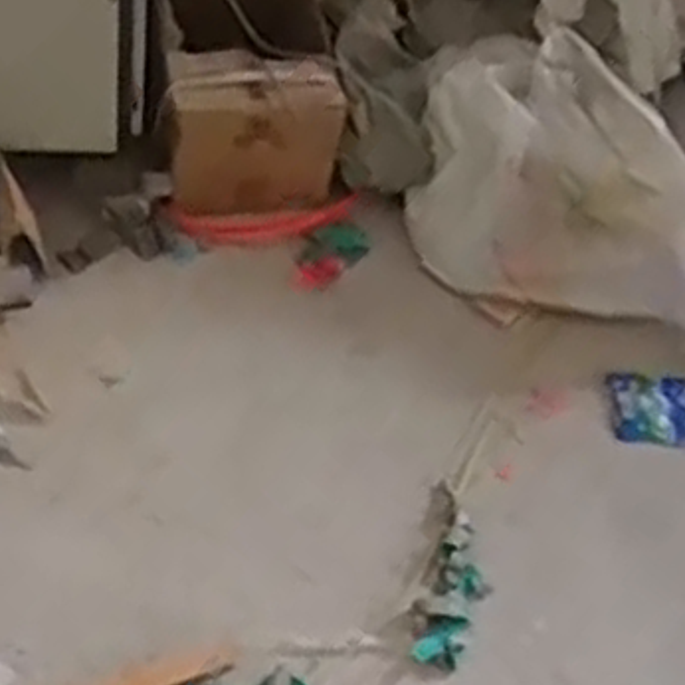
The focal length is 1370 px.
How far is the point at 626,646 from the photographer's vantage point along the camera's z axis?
1797mm

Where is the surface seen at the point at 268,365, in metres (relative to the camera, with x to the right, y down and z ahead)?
(-0.106, 0.032, 1.941)

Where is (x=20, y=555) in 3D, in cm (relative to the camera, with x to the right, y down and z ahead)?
(-40.3, 26.8, 168.3)

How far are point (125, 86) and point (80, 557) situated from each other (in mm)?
652

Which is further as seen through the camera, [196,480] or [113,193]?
[113,193]

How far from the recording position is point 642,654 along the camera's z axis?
178.6cm

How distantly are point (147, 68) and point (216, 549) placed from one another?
2.258 ft

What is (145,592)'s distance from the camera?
1.677 meters

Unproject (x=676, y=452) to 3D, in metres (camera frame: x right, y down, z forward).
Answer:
(0.429, 0.143, 1.846)

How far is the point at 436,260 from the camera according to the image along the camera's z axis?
206.8 cm

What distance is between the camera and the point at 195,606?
1.660m

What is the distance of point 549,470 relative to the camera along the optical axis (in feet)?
6.163

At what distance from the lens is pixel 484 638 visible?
5.465 ft

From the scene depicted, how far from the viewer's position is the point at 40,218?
195.1 centimetres

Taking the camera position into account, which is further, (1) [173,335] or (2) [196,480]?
(1) [173,335]

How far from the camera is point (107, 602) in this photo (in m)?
1.670

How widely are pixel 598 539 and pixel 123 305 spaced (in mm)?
724

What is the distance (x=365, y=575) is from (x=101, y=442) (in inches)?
14.97

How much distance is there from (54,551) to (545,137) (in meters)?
0.890

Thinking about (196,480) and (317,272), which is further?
(317,272)

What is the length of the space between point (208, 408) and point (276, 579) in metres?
0.293
